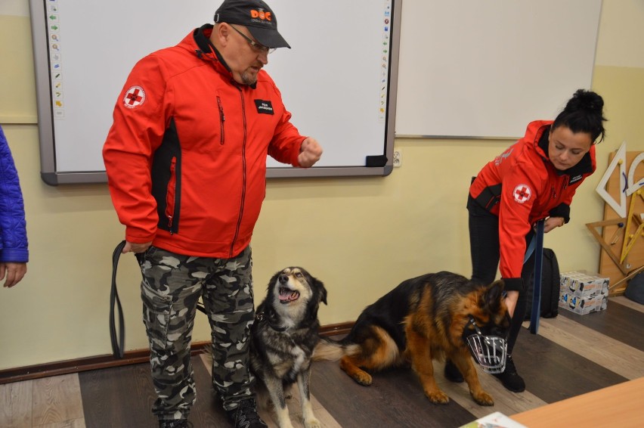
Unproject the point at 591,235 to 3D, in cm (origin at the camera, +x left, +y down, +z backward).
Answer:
(-212, 17, -397)

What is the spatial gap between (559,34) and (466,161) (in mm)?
1100

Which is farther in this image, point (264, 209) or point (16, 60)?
point (264, 209)

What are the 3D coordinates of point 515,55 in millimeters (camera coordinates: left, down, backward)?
(-1266, -1034, -3291)

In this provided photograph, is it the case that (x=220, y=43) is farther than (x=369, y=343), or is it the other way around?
(x=369, y=343)

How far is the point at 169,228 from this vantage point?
173 cm

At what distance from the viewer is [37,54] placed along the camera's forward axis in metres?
2.15

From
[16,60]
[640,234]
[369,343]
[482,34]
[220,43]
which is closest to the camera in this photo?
[220,43]

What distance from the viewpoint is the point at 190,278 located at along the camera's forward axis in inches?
71.4

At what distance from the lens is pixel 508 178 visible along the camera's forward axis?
2.24 m

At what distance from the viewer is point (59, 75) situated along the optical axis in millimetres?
2211

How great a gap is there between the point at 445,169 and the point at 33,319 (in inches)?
96.9

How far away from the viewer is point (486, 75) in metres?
3.22

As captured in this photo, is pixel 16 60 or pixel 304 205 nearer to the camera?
pixel 16 60

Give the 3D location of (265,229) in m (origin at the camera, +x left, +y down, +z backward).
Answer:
(0.31, 0.09, -2.79)

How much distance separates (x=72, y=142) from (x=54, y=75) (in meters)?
0.29

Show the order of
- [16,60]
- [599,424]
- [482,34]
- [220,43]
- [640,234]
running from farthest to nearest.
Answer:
1. [640,234]
2. [482,34]
3. [16,60]
4. [220,43]
5. [599,424]

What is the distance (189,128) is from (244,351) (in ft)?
3.11

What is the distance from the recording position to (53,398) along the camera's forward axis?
2285 millimetres

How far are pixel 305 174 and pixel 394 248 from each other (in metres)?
0.80

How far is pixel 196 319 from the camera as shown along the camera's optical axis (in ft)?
8.96

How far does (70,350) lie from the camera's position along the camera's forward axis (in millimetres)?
2504

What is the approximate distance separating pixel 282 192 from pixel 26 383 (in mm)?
1551
